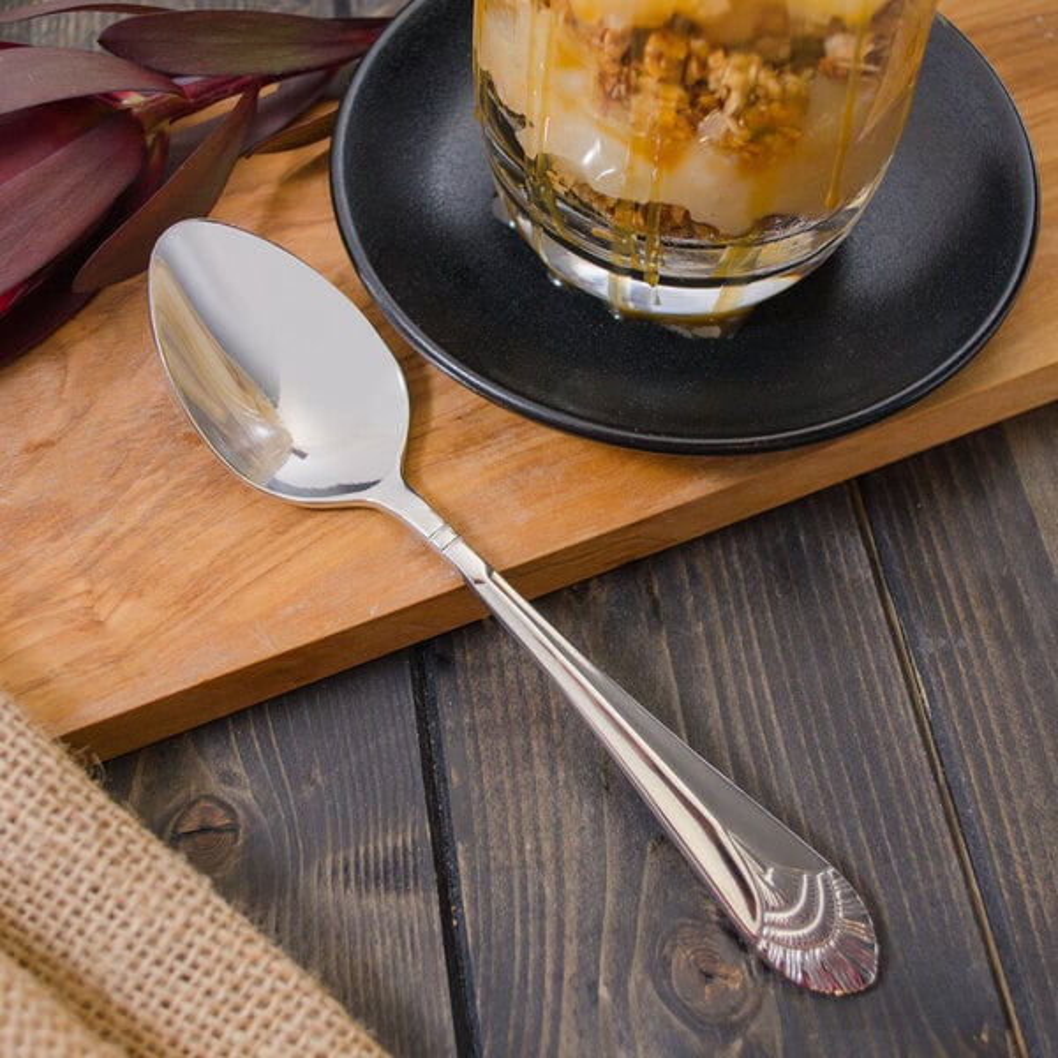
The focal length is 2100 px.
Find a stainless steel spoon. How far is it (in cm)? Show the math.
Location: (351, 454)
Opposite edges: (161, 242), (870, 983)
Span in pixels = √((870 − 161)² + (983 − 242)²) = 1026 px
Actual span ≈ 18.2 cm
Distance from the camera = focal length × actual span / span in pixels = 2100 × 18.2 / 1026 = 37.3 cm
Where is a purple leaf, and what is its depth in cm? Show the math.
Location: (240, 39)
Opposite edges: (99, 39), (374, 39)
Span in pixels = 374 − 99 = 275 px
Actual span ≈ 5.3 cm
Distance from the camera = focal length × actual span / span in pixels = 2100 × 5.3 / 275 = 40.5 cm
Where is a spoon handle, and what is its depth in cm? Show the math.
Location: (693, 799)
Opposite edges: (404, 496), (866, 986)
Span in pixels = √((866 − 404)² + (986 − 496)²) = 673 px
Actual span ≈ 10.9 cm
Distance from the camera = focal length × actual span / span in pixels = 2100 × 10.9 / 673 = 34.0 cm
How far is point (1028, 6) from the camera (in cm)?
44.0
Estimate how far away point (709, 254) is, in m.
0.354
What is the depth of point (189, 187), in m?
0.391
